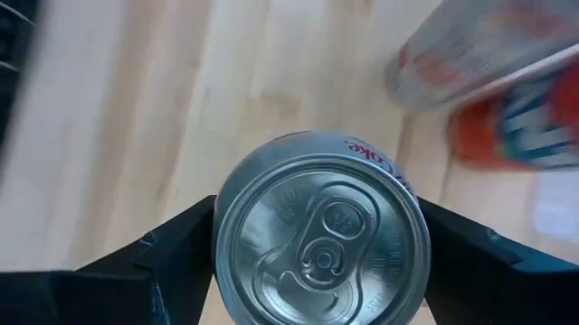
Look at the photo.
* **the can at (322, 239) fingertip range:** 2.7 cm.
